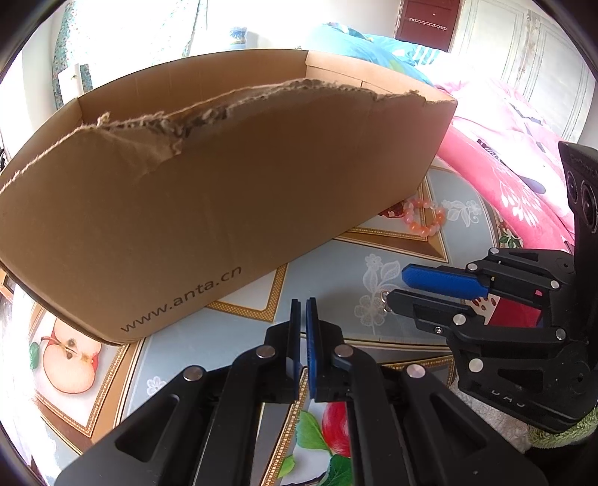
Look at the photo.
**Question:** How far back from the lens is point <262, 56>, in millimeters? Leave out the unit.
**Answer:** 203

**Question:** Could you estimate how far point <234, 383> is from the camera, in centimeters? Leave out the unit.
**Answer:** 6.2

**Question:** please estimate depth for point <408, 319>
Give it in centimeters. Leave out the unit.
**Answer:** 13.6

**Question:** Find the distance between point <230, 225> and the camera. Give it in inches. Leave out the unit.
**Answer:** 3.5

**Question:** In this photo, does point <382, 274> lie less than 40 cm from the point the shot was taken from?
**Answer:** yes

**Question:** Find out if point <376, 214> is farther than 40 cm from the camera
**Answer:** no

